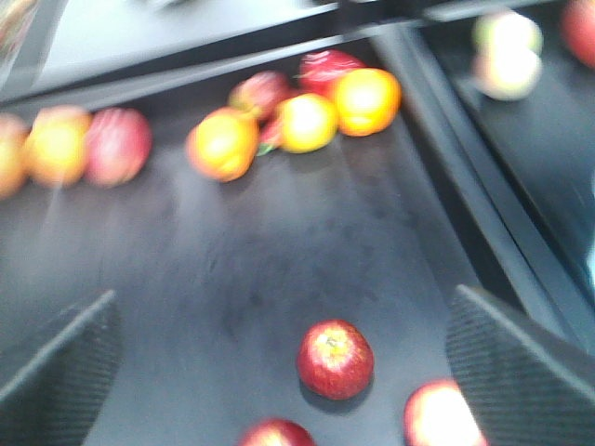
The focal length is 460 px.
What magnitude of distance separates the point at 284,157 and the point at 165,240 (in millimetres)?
215

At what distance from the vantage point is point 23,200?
2.529ft

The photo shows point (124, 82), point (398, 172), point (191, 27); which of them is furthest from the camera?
point (191, 27)

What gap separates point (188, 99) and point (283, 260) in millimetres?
366

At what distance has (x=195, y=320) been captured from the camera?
1.840 ft

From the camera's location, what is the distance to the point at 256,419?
0.473m

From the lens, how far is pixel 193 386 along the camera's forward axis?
1.672 feet

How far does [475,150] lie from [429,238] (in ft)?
0.385

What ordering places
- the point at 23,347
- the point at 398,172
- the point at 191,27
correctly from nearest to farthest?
the point at 23,347
the point at 398,172
the point at 191,27

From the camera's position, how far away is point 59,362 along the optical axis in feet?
0.298

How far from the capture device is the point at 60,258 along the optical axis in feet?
2.204

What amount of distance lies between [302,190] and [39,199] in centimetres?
44.3

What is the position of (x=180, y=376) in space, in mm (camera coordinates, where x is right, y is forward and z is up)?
(-119, 519, -194)

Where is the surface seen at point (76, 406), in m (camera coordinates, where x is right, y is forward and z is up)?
(-0.045, 0.099, -0.043)

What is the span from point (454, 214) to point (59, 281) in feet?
1.752

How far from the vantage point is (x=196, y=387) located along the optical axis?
0.507 meters

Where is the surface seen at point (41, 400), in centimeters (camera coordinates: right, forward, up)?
(-4.5, 8.6, -3.6)

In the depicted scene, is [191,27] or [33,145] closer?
[33,145]

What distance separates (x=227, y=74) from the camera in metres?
0.770

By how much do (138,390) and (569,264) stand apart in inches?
19.33

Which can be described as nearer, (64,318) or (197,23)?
(64,318)

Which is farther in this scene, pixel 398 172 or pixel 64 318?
pixel 398 172

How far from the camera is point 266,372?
50.2 centimetres
